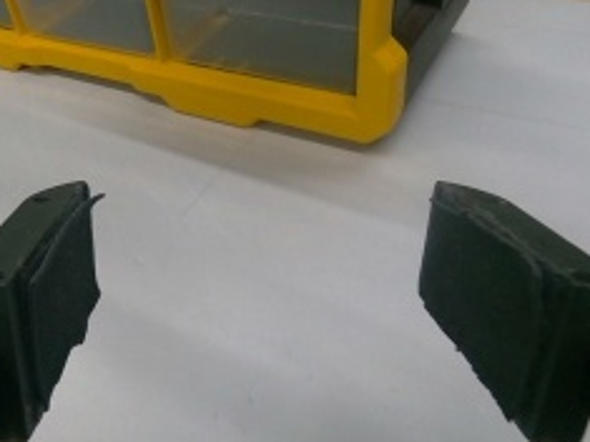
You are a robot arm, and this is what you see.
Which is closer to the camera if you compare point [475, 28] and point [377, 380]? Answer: Point [377, 380].
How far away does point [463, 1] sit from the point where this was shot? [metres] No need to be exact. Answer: Around 0.33 m.
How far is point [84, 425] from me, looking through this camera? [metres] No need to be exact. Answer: Around 0.18 m.
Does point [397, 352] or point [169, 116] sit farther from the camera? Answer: Point [169, 116].
